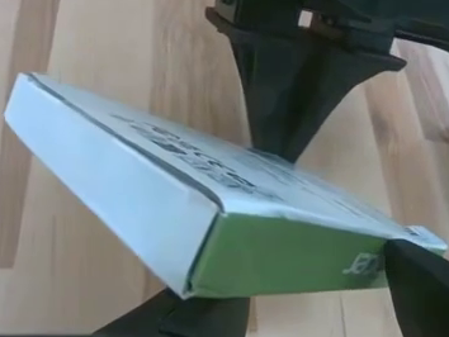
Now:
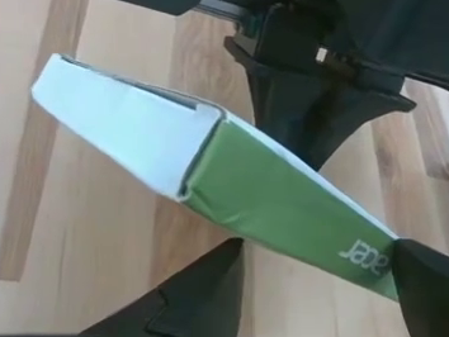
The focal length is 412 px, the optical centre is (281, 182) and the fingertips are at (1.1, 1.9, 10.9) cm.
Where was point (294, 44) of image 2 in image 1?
[275, 8]
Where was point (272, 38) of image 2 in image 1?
[250, 2]
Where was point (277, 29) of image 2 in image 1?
out of view
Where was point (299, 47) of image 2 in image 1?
[280, 10]
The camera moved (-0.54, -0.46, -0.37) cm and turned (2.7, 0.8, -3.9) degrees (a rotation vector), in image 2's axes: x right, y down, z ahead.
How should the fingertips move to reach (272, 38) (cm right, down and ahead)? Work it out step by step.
Same point in image 1: (250, 2)
Lens distortion: small
Corrected for the turn = (250, 2) rotated by (-2.7, -0.8, 3.9) degrees = (256, 23)
Disparity in x = 256 − 272 = -16 px
Pixels from centre = 256 − 281 = -25 px
Depth = (focal length × move right − pixels from centre × move ahead) ÷ disparity = (412 × (-0.54) − (-25) × (-0.37)) ÷ (-16) = (-222.48 − 9.25) ÷ (-16) = -231.73 ÷ (-16) = 14.5 cm
Right of the camera = (x − centre x) × depth ÷ focal length = (272 − 281) × 14.5 ÷ 412 = -0.3 cm
Down from the camera = (y − centre y) × depth ÷ focal length = (38 − 182) × 14.5 ÷ 412 = -5.1 cm
From the fingertips = (right, down, depth) − fingertips = (-0.3, -5.1, 14.5) − (1.1, 1.9, 10.9) = (-1.4, -7.0, 3.6) cm
Would the fingertips close on that exact spot? no
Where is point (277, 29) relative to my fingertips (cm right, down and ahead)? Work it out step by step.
Same point in image 1: out of view, so can't triangulate
Depth ≈ 14.1 cm
Right of the camera = (x − centre x) × depth ÷ focal length = (277 − 281) × 14.1 ÷ 412 = -0.1 cm
Down from the camera = (y − centre y) × depth ÷ focal length = (29 − 182) × 14.1 ÷ 412 = -5.2 cm
From the fingertips = (right, down, depth) − fingertips = (-0.1, -5.2, 14.1) − (1.1, 1.9, 10.9) = (-1.2, -7.1, 3.2) cm
Would the fingertips close on that exact spot? no
